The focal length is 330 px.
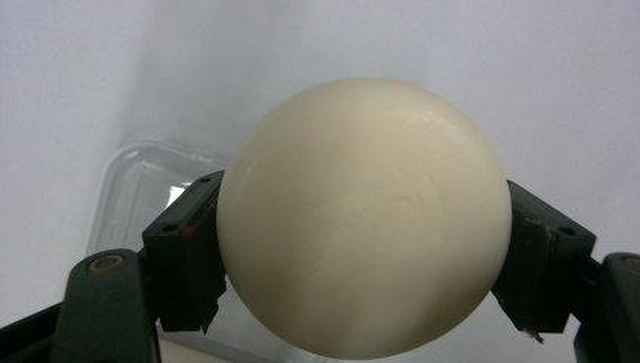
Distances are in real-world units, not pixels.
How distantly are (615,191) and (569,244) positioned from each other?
0.14 metres

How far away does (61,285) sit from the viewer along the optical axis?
17.8 cm

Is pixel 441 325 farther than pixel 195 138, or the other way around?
pixel 195 138

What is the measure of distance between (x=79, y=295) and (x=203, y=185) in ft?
0.13

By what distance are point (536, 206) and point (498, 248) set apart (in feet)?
0.05

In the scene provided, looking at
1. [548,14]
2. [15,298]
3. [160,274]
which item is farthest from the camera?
[15,298]

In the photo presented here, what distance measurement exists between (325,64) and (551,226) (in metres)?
0.12

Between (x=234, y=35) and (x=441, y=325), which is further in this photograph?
(x=234, y=35)

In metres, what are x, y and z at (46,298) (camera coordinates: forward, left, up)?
(0.180, 0.151, -0.064)

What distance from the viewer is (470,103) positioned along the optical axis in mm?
159

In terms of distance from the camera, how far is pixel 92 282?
61mm

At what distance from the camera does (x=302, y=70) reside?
16.0 cm

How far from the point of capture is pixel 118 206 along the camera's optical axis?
17.1cm

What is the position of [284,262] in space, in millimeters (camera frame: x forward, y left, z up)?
(72, 8, -18)

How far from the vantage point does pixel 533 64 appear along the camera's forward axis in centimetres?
15.6

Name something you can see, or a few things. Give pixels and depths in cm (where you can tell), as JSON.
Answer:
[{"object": "clear container", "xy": [136, 185]}, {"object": "cream ball", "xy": [364, 218], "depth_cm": 6.8}]

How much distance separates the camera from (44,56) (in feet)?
0.54

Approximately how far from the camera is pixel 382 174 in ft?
0.22
